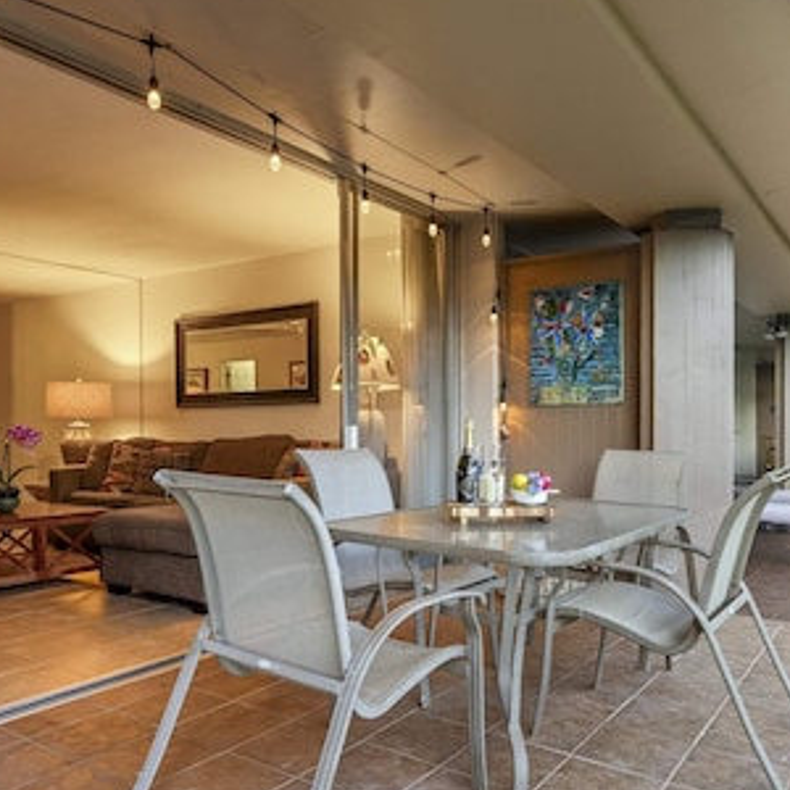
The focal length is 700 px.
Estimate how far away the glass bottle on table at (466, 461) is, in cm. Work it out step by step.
Edges: (472, 419), (463, 503)
Actual span ~ 33.8 cm
Span in pixels = sqrt((472 - 463)**2 + (503 - 419)**2) = 84 px
Depth = focal length * actual span / span in pixels = 700 * 33.8 / 84 = 281.7 cm
